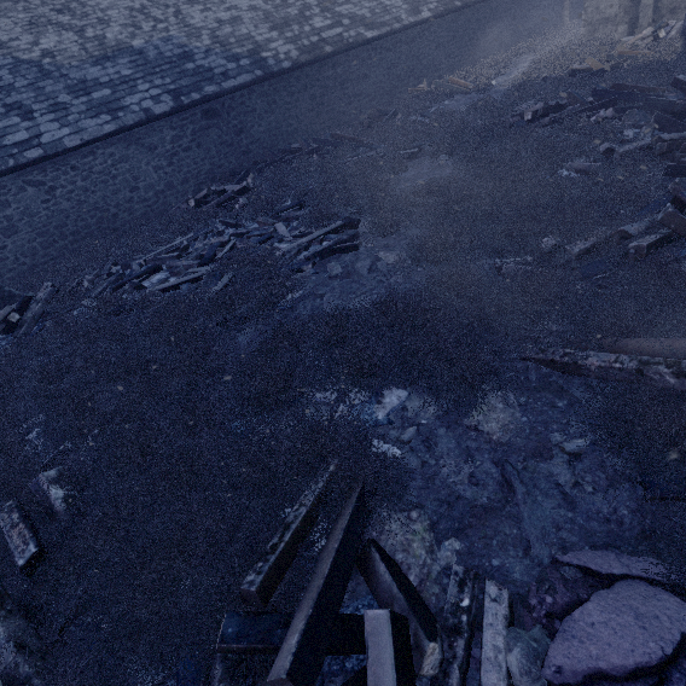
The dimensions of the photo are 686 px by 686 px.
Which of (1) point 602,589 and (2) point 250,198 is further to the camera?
(2) point 250,198

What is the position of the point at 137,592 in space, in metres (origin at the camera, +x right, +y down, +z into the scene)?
(-1.61, 1.95, 3.10)

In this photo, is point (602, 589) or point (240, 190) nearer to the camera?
point (602, 589)

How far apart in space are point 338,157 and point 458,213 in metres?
7.21

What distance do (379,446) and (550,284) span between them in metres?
2.75

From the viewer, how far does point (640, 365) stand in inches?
125

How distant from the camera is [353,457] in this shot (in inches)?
135

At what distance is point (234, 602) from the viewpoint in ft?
9.41

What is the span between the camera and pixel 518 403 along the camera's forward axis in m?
3.65

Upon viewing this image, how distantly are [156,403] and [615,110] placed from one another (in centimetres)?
1091

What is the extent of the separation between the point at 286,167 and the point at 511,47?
15839mm

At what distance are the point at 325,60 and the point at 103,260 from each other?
1104 centimetres

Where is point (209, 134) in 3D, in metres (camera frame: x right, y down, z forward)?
(-4.47, -7.01, 13.00)

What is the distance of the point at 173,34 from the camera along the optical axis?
12883 millimetres

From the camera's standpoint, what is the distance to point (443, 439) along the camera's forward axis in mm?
3597

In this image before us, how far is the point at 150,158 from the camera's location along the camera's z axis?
12210 millimetres

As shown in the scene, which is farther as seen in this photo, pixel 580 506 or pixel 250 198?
pixel 250 198

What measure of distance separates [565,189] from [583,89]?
749 cm

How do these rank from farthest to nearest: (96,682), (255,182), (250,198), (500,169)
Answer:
(255,182) > (250,198) > (500,169) > (96,682)

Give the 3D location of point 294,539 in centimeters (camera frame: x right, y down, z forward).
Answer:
(-36, 145, 289)

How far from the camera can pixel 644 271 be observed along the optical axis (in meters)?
4.01

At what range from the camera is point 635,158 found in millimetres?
6117

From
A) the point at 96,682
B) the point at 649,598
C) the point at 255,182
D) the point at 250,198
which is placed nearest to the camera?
the point at 649,598
